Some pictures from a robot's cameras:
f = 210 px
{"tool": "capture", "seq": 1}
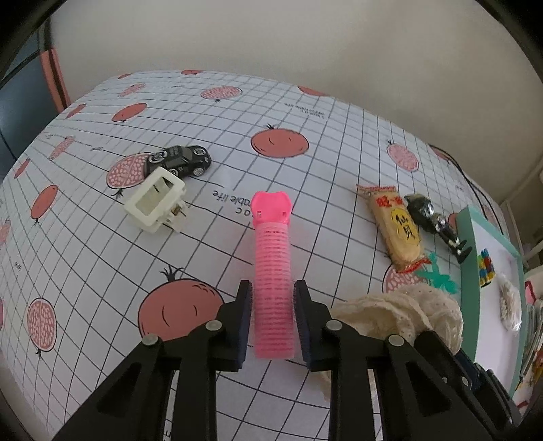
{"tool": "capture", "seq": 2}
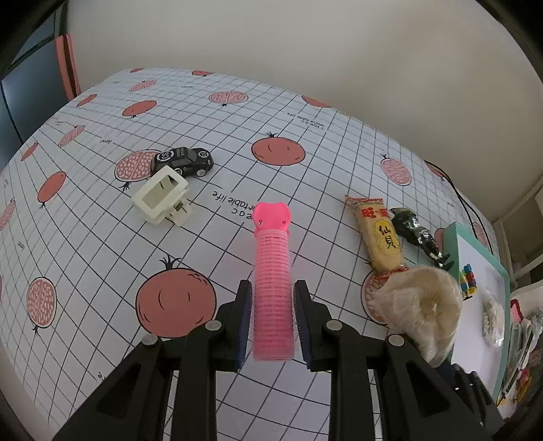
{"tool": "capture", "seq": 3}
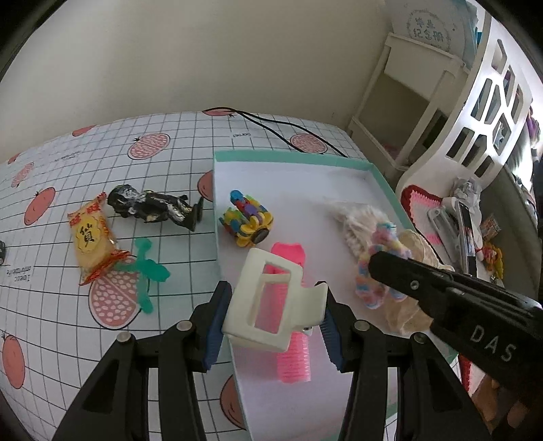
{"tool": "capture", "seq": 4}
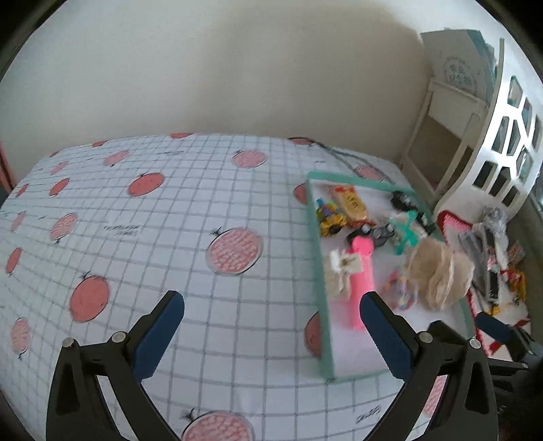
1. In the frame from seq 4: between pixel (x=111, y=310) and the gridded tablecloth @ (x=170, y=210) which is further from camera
the gridded tablecloth @ (x=170, y=210)
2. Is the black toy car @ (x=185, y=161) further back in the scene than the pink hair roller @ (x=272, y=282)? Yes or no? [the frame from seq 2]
yes
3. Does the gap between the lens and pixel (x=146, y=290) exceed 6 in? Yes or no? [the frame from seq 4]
yes
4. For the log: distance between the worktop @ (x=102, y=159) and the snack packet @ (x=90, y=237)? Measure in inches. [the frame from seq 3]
approx. 6.6 in
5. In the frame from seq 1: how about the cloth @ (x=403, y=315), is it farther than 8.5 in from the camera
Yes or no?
no
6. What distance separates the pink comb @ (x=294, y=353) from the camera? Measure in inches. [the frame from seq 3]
approx. 5.0 in
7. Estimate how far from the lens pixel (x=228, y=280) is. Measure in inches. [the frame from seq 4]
approx. 8.8 in
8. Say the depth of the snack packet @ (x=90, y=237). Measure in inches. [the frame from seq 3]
approx. 5.3 in
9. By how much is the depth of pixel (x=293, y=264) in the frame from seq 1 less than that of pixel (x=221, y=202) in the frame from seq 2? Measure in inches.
1.6 in
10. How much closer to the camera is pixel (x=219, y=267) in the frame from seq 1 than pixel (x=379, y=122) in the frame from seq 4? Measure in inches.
12.7 in
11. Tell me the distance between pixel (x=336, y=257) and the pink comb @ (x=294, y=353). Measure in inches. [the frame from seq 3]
approx. 4.3 in
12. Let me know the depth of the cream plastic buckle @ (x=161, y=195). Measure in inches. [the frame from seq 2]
approx. 7.0 in
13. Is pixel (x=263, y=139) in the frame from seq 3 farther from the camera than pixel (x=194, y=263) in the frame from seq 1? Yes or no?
yes
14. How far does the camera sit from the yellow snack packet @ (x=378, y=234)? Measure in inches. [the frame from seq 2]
approx. 7.4 in
